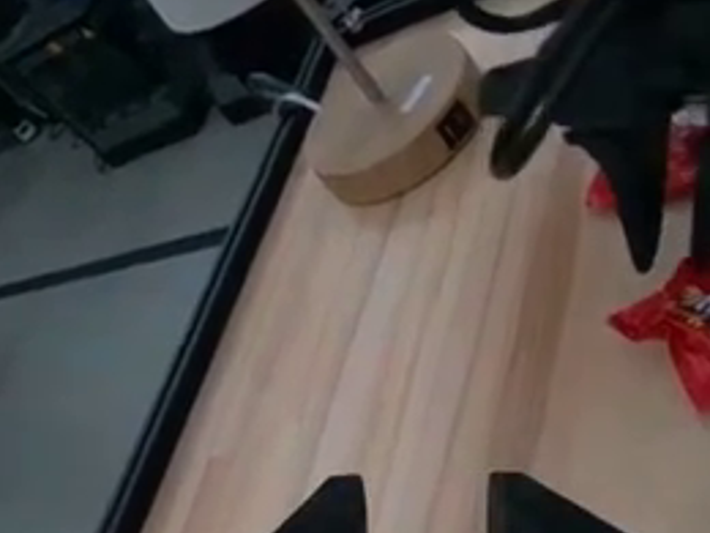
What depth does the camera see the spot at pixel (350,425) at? approximately 516 millimeters
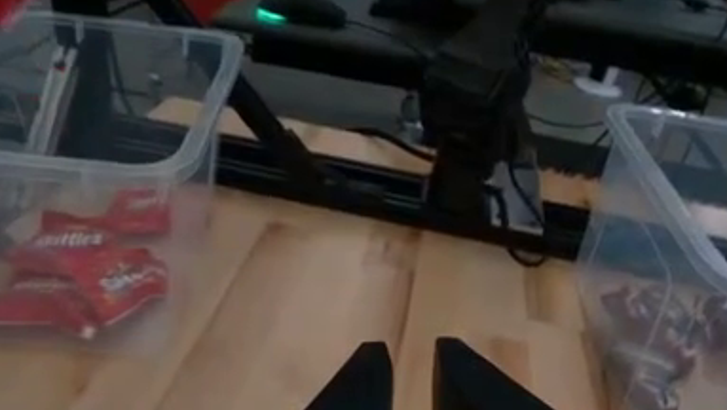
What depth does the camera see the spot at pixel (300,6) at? approximately 881 millimeters
